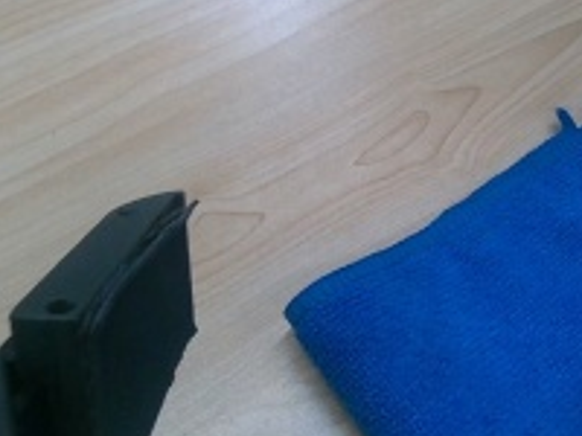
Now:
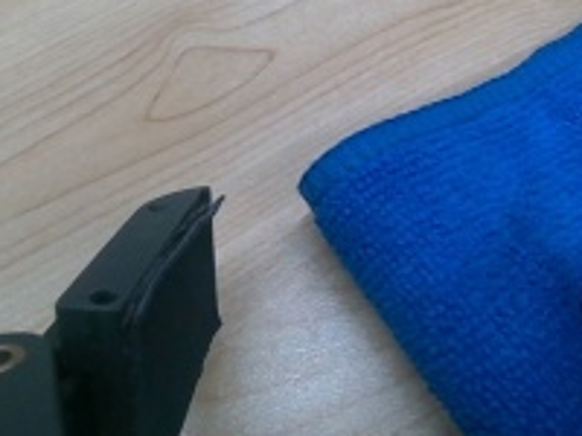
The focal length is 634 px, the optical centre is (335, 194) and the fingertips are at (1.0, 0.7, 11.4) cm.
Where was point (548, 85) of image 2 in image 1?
[450, 237]
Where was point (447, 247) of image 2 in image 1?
[379, 351]
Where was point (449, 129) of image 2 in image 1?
[383, 271]
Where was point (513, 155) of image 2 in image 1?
[425, 287]
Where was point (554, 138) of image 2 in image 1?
[453, 274]
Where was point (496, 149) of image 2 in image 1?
[414, 284]
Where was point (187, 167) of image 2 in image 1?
[205, 298]
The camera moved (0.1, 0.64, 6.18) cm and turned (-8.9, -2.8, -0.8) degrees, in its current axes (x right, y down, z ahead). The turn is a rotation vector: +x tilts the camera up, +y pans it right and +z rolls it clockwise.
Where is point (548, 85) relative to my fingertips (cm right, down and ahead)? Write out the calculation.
Match in image 1: (450, 237)
Lens distortion: small
Without the rotation = (450, 237) rotated by (8.9, 2.8, 0.8) degrees = (483, 140)
Parallax in x = 483 - 548 = -65 px
Pixels from centre = 483 - 335 = 148 px
Depth = (focal length * move right - pixels from centre * move ahead) / parallax = (634 * 0.1 - 148 * 6.18) / (-65) = (63.4 - 914.64) / (-65) = -851.24 / (-65) = 13.1 cm
Right of the camera = (x - centre x) * depth / focal length = (548 - 335) * 13.1 / 634 = 4.4 cm
Down from the camera = (y - centre y) * depth / focal length = (85 - 194) * 13.1 / 634 = -2.3 cm
Offset = (right, down, depth) - fingertips = (4.4, -2.3, 13.1) - (1.0, 0.7, 11.4) = (3.4, -3.0, 1.7) cm
Between the fingers? no
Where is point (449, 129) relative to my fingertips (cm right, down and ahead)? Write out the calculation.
Match in image 1: (383, 271)
Lens distortion: small
Without the rotation = (383, 271) rotated by (8.9, 2.8, 0.8) degrees = (414, 173)
Parallax in y = 173 - 129 = 44 px
Pixels from centre = 173 - 194 = -21 px
Depth = (focal length * move down - pixels from centre * move ahead) / parallax = (634 * 0.64 - (-21) * 6.18) / 44 = (405.76 - (-129.78)) / 44 = 535.54 / 44 = 12.2 cm
Right of the camera = (x - centre x) * depth / focal length = (449 - 335) * 12.2 / 634 = 2.2 cm
Down from the camera = (y - centre y) * depth / focal length = (129 - 194) * 12.2 / 634 = -1.3 cm
Offset = (right, down, depth) - fingertips = (2.2, -1.3, 12.2) - (1.0, 0.7, 11.4) = (1.2, -2.0, 0.8) cm
Between the fingers? maybe
